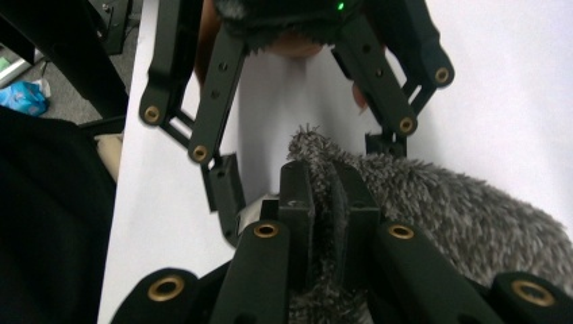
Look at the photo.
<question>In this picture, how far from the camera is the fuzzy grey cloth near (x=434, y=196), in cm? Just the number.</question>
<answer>9.1</answer>
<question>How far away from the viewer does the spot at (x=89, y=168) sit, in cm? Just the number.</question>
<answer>26.9</answer>
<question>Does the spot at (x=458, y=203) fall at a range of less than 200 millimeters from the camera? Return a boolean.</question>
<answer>True</answer>
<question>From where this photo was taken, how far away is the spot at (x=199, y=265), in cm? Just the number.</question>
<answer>14.8</answer>
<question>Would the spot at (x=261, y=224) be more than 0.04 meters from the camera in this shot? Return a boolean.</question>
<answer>True</answer>
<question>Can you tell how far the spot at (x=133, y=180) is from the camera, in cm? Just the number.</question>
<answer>16.9</answer>
